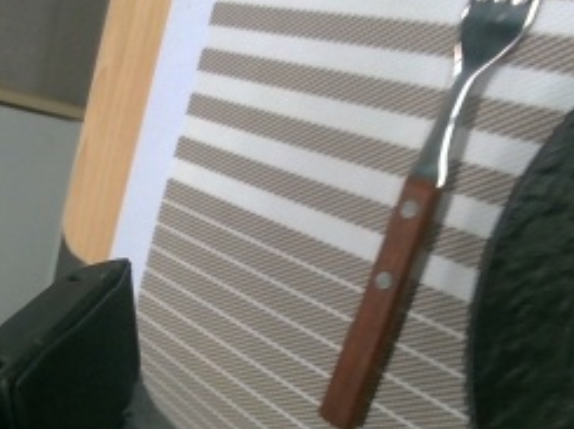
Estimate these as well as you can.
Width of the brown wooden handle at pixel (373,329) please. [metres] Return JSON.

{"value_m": 0.014}

